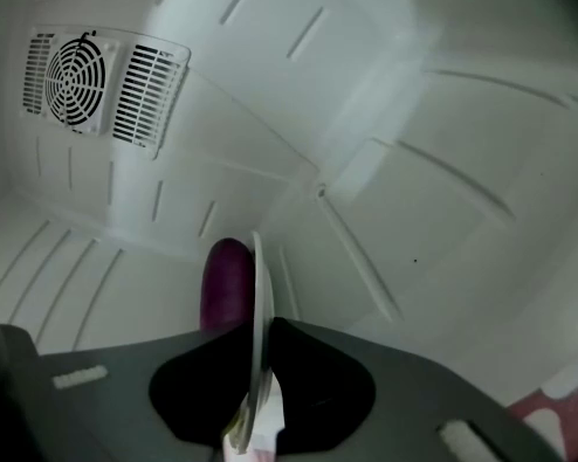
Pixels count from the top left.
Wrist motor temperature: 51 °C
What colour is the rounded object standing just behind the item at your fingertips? Dark purple
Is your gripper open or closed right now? It is closed around a thin white object.
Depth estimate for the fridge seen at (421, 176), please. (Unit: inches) About 4 inches.
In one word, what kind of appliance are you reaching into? Fridge
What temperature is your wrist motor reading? 51 °C
